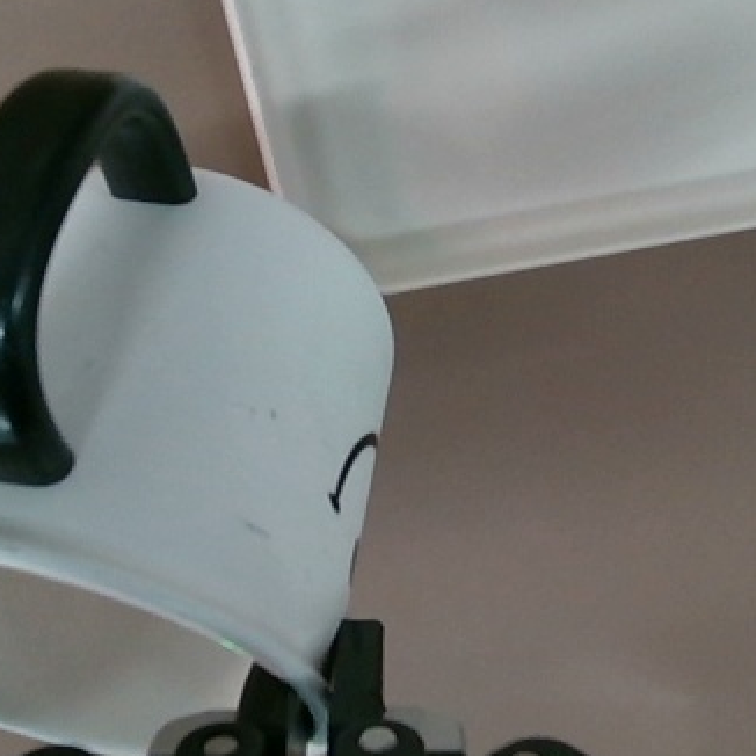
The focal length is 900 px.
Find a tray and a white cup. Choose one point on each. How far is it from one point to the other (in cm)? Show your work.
Tray: at (576, 10), depth ≈ 29.0 cm
White cup: at (98, 513), depth ≈ 11.1 cm
Offset in the image plane ≈ 16.0 cm
Depth offset = 29.0 - 11.1 = 17.9 cm
Total distance = √(offset in the image plane² + depth offset²) = √(16.0² + 17.9²) = 24.0 cm
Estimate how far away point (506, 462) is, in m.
0.39
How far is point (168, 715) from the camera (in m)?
0.17
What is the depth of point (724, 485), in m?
0.40
